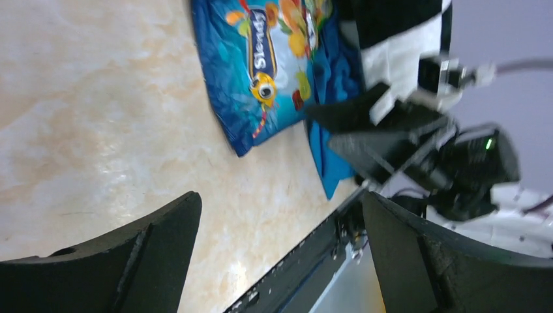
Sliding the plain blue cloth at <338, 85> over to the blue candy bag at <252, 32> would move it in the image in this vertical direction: up.
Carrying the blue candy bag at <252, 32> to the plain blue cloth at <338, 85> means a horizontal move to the right in the frame.
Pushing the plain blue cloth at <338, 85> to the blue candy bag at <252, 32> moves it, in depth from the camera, closer
